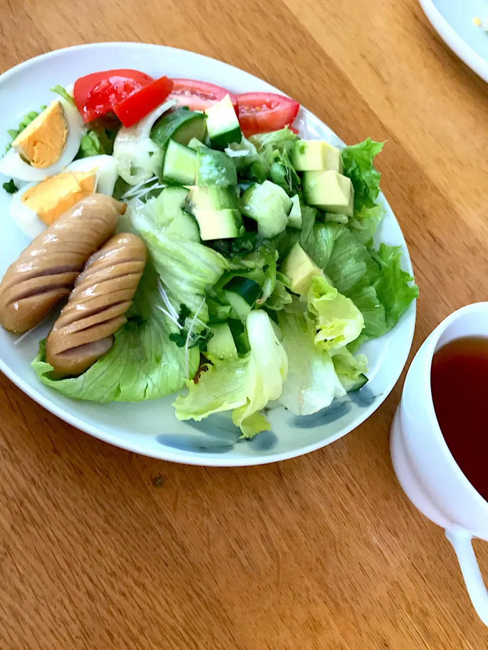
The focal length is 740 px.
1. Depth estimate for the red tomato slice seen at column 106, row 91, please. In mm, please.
373 mm.
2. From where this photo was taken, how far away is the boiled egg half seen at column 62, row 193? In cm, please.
36.6 cm.
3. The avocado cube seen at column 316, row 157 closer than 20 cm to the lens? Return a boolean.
False
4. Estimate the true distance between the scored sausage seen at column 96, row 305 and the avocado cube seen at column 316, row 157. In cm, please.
13.5 cm.
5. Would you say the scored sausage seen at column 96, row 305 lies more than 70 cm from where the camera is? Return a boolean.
False
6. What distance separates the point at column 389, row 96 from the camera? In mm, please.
446 mm.
